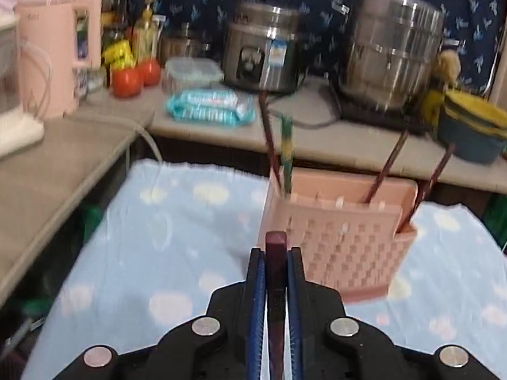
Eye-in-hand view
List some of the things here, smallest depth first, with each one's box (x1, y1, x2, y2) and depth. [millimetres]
1. green chopstick: [281, 115, 294, 195], 293 mm
2. pink plastic basket: [258, 168, 417, 302], 380 mm
3. blue wet wipes pack: [166, 89, 255, 127], 783 mm
4. red tomato: [112, 68, 143, 98], 823 mm
5. clear plastic container: [162, 57, 224, 94], 873 mm
6. red tomato: [137, 59, 162, 87], 919 mm
7. silver rice cooker: [223, 1, 301, 94], 944 mm

